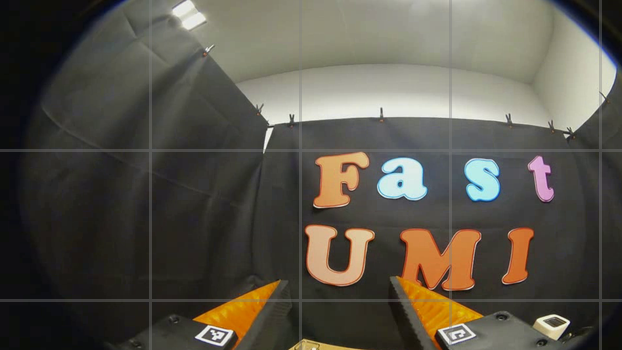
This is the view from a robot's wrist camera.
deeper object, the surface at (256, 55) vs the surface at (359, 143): The surface at (256, 55)
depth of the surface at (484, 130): 69 centimeters
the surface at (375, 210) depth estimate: 77 centimeters
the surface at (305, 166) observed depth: 96 centimeters
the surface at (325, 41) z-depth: 164 centimeters
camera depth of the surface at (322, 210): 86 centimeters
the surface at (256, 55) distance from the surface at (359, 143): 184 centimeters
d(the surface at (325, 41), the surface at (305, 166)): 160 centimeters
